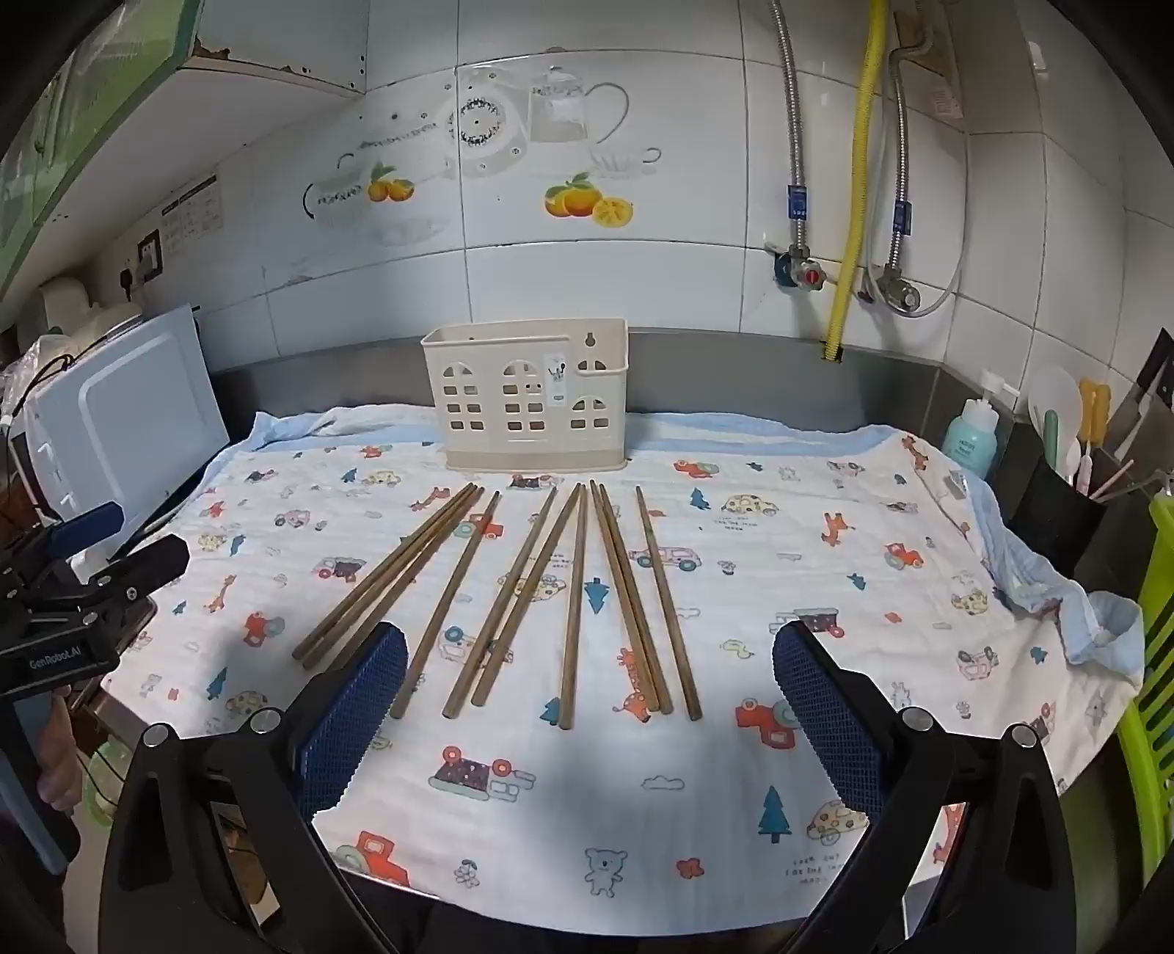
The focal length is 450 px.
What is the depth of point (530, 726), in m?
0.237
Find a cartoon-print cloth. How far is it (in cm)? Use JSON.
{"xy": [625, 823], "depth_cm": 18.7}
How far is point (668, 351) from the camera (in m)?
0.507
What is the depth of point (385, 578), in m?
0.334
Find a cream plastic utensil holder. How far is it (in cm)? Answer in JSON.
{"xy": [527, 395], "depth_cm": 41.4}
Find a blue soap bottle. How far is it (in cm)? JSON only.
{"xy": [972, 442], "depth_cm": 35.8}
